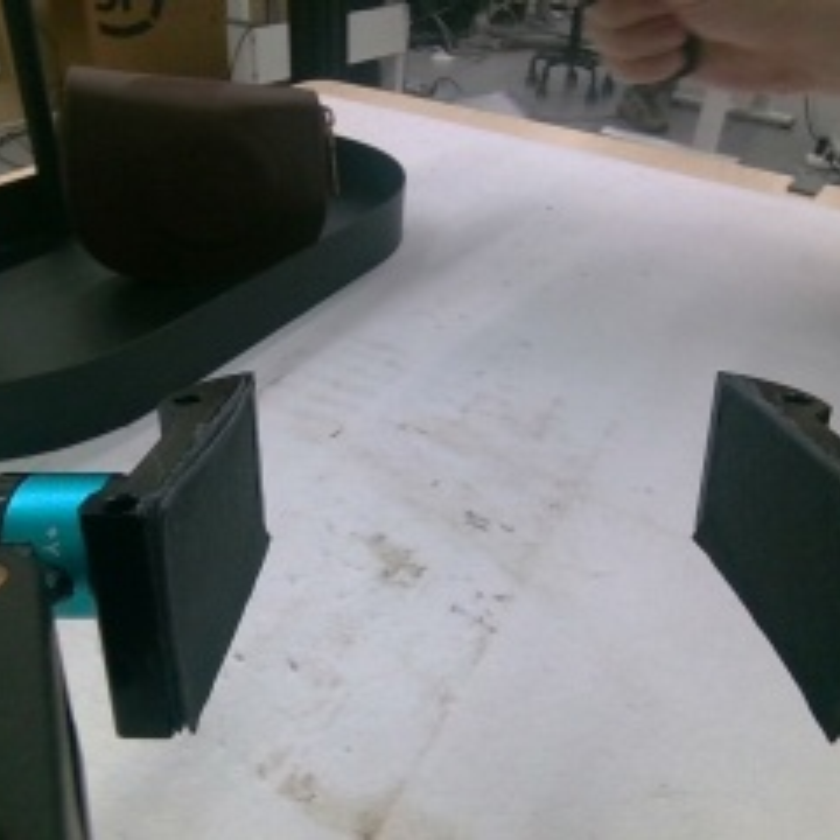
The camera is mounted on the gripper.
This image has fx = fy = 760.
(1) Now determine: the brown zip pouch @ <197, 155> or the black oval tray @ <33, 390>, which is farther from the camera? Answer in a sentence.
Solution: It's the brown zip pouch.
(2) Quick check: the brown zip pouch @ <197, 155> wider than 5 cm? Answer yes or no.
Solution: yes
